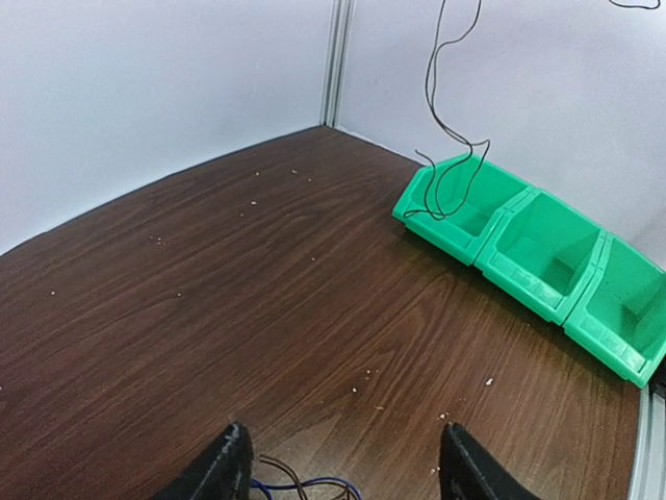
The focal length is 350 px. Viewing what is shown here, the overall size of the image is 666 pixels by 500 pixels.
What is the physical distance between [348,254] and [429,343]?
0.460 feet

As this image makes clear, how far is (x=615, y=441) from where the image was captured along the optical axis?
0.235 metres

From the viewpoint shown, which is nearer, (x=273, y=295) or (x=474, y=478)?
(x=474, y=478)

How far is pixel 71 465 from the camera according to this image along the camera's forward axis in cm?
17.5

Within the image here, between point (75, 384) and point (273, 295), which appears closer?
point (75, 384)

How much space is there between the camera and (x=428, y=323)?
0.333 m

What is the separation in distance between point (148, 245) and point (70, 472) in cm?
26.5

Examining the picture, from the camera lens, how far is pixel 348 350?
11.78 inches

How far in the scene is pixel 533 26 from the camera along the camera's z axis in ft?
1.404

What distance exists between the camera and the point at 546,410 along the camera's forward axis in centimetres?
26.3

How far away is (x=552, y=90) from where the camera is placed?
462mm

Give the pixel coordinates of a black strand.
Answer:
(302, 484)

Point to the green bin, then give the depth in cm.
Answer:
(541,250), 45.4 cm

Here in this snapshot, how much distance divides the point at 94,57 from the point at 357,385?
19.82 inches

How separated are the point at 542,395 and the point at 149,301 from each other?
1.276 feet

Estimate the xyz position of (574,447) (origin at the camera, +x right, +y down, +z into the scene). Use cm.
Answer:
(20.7, 16.6, 23.4)

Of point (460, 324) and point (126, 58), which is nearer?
point (460, 324)

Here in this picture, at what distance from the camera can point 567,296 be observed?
31.3 cm

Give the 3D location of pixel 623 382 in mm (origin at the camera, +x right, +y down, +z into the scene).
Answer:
(315, 136, 288)
